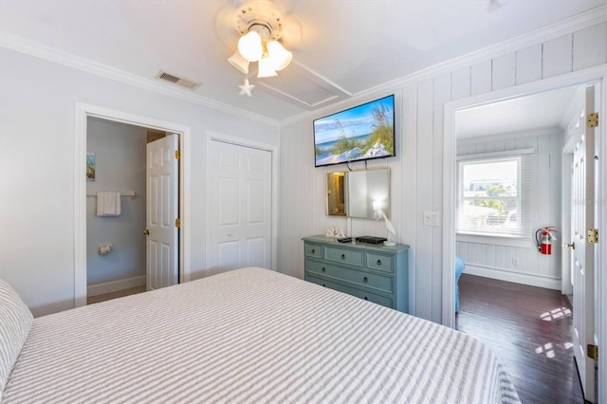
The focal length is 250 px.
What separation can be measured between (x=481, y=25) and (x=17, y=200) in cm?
340

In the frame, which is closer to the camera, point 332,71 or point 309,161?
point 332,71

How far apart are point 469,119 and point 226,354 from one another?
417cm

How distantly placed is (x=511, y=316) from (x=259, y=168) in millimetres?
3516

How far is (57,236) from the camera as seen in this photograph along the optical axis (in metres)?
1.90

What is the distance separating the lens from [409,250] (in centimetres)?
228

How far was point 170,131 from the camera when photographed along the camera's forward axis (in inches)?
99.1

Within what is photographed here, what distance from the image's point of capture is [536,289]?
3.67 metres

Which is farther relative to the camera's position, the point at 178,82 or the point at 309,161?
the point at 309,161

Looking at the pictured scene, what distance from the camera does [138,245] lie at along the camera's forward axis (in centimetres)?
382

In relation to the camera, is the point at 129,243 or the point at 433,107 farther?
the point at 129,243

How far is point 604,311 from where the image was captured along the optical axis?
1.46 meters

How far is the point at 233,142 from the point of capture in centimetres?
305

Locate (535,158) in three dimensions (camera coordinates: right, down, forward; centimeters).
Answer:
(369, -69, 391)

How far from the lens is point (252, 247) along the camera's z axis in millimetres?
3266

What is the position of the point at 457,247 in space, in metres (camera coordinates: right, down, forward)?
(2.89, 0.86, 4.61)

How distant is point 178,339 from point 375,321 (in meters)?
0.90

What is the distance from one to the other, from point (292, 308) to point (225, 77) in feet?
6.78

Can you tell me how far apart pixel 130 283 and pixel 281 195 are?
8.63 ft

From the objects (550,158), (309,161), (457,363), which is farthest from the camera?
(550,158)

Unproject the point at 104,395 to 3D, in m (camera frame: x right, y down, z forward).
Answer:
(-0.60, 0.59, 0.74)

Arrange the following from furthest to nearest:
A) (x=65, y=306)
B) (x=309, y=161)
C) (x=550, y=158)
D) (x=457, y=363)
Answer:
1. (x=550, y=158)
2. (x=309, y=161)
3. (x=65, y=306)
4. (x=457, y=363)

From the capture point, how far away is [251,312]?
4.29ft
